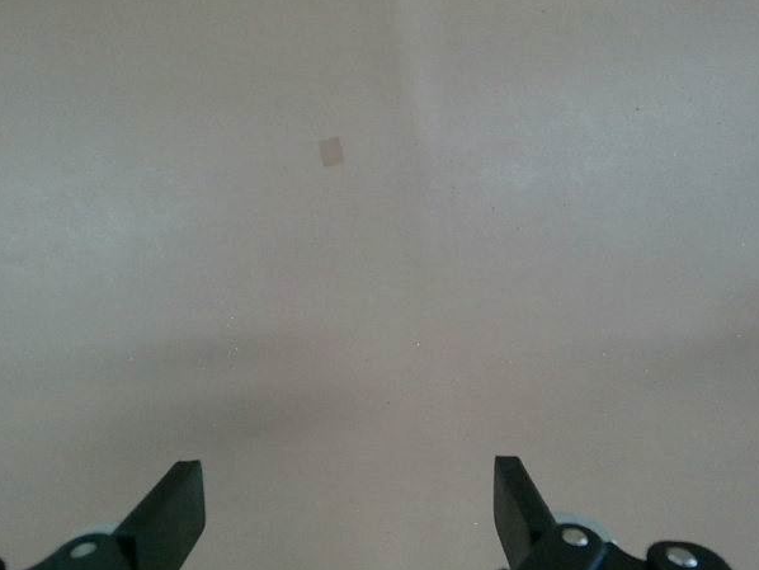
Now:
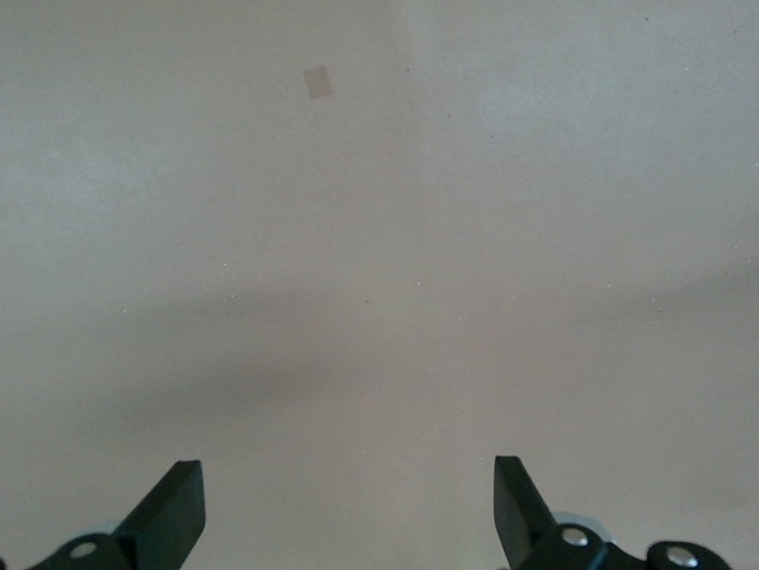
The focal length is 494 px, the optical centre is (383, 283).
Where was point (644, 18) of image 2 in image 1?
[635, 108]
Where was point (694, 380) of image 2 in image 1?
[689, 451]
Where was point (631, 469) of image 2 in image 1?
[626, 541]
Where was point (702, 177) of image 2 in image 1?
[692, 254]
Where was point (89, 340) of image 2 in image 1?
[93, 386]
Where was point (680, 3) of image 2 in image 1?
[668, 96]
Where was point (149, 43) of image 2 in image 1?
[177, 110]
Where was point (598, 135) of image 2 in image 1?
[593, 211]
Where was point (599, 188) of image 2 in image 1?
[594, 260]
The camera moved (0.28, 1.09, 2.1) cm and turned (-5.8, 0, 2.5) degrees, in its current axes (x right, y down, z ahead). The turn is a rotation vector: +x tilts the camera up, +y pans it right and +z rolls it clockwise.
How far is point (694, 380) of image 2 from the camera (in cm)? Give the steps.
Match in image 1: (689, 451)
Lens distortion: small
Without the rotation = (689, 451) rotated by (5.8, 0, -2.5) degrees = (686, 384)
Disparity in x = 686 − 694 = -8 px, too small to triangulate
Depth ≈ 58.3 cm
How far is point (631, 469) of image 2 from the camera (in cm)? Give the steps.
Match in image 1: (626, 541)
Lens distortion: small
Without the rotation = (626, 541) rotated by (5.8, 0, -2.5) degrees = (625, 470)
Disparity in x = 625 − 631 = -6 px, too small to triangulate
Depth ≈ 60.7 cm
